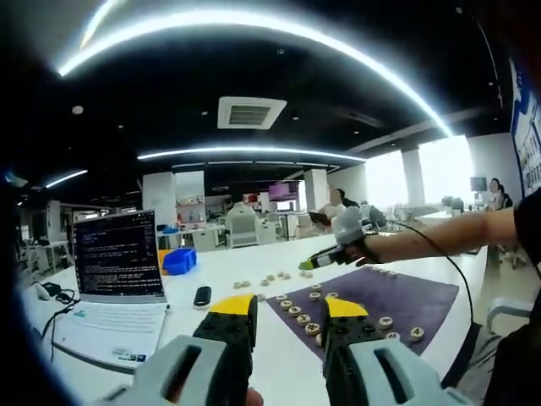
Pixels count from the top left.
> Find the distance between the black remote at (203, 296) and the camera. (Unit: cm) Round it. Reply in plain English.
Along the camera's viewing axis, the black remote at (203, 296) is 42 cm out.
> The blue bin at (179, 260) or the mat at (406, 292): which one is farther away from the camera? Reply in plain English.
Between the blue bin at (179, 260) and the mat at (406, 292), the more distant from the lens is the blue bin.
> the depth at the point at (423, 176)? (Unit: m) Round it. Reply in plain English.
The camera is separated from the point at (423, 176) by 3.72 m.
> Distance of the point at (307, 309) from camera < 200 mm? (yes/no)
no
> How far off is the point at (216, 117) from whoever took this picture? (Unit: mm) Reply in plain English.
Relative to the camera, the point at (216, 117) sits at a depth of 2529 mm.
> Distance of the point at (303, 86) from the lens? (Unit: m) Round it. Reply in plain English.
Along the camera's viewing axis, the point at (303, 86) is 2.07 m out.
